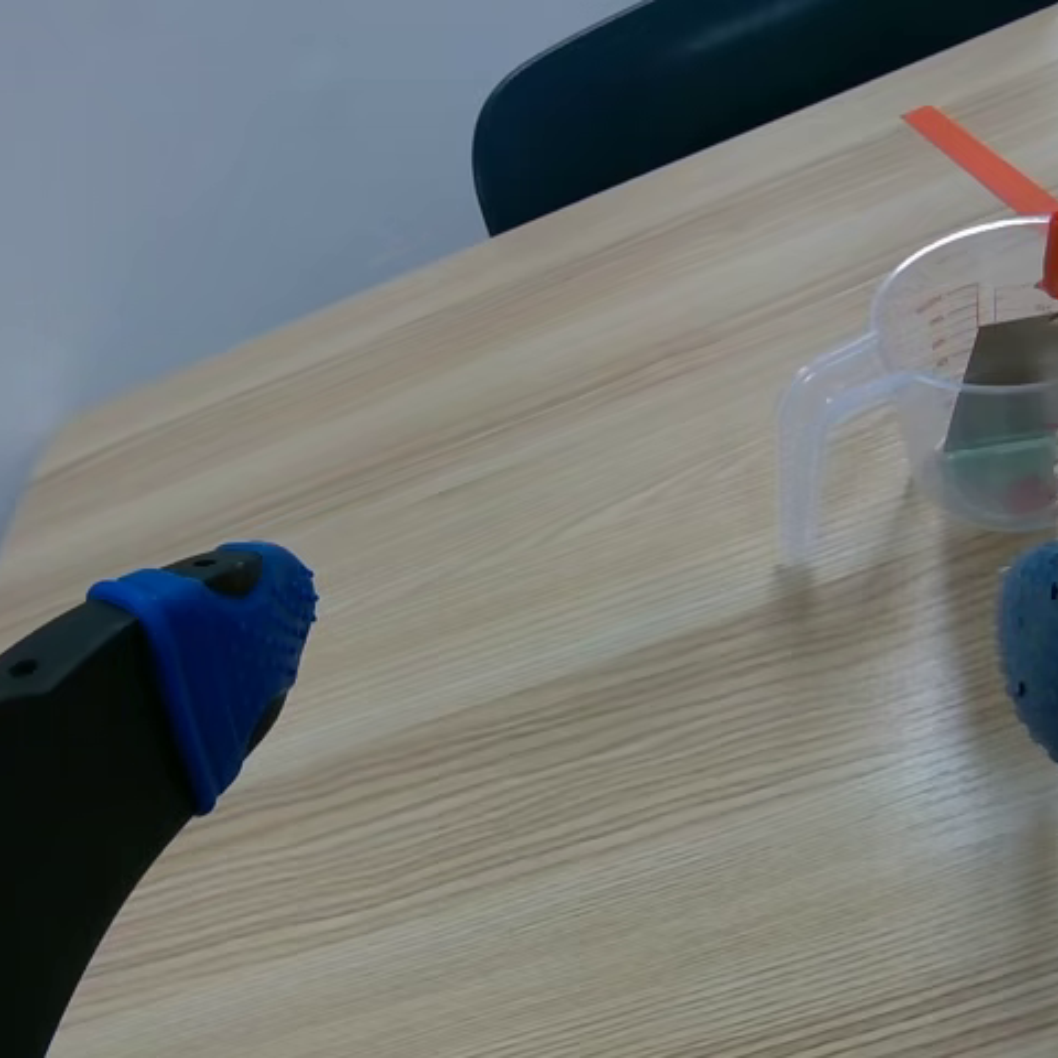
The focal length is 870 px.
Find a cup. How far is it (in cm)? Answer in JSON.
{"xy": [1012, 479], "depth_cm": 29.4}
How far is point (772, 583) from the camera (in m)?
0.343
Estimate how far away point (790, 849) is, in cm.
27.5
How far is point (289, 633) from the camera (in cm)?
10.6
